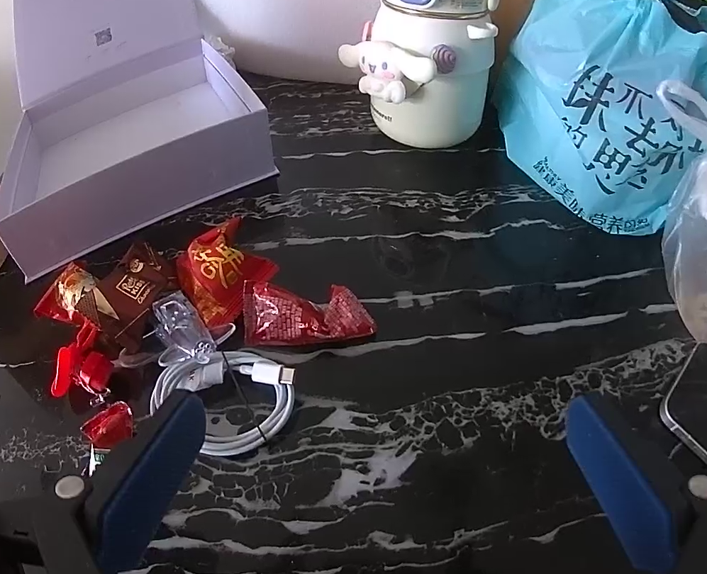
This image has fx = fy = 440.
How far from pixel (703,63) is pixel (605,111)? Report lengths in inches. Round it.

Roughly 3 in.

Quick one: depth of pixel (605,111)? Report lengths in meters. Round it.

That's 0.21 m.

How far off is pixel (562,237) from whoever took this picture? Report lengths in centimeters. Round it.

28 cm or so.

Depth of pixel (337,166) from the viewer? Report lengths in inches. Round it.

13 in.

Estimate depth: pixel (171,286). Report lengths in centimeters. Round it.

Around 24 cm.

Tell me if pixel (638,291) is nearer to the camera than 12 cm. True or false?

False.

